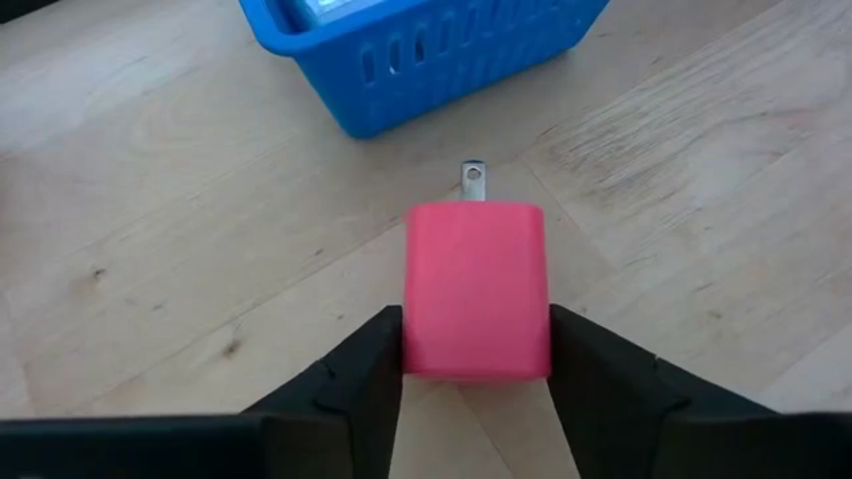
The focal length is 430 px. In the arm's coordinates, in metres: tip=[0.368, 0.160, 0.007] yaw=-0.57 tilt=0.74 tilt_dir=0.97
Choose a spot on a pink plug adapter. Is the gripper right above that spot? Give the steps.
Pink plug adapter: pixel (475, 289)
Where the gripper would land: (469, 319)
Error right in the picture ≈ -0.001 m
Error up in the picture ≈ 0.002 m
Picture right, in the arm's axes = (cos(yaw), sin(yaw)) = (cos(-0.57), sin(-0.57)) = (0.842, -0.540)
Picture up, in the arm's axes = (-sin(yaw), cos(yaw)) = (0.540, 0.842)
Move = error right · picture right + error up · picture up = -0.001 · (0.842, -0.540) + 0.002 · (0.540, 0.842) = (0.000, 0.002) m
Target = tip + move = (0.368, 0.160) + (0.000, 0.002) = (0.368, 0.162) m
Length of the move = √(0.000² + 0.002²) = 0.002 m
Lined up (within 0.02 m)? 0.002 < 0.02, so yes
